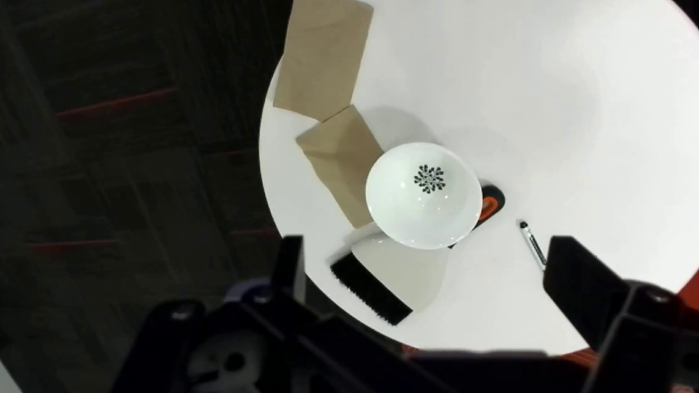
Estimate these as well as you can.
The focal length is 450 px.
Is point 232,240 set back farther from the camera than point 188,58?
yes
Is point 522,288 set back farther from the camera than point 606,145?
yes
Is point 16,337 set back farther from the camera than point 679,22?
yes
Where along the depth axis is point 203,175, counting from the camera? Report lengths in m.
1.62 metres
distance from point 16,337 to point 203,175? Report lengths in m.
1.86 metres
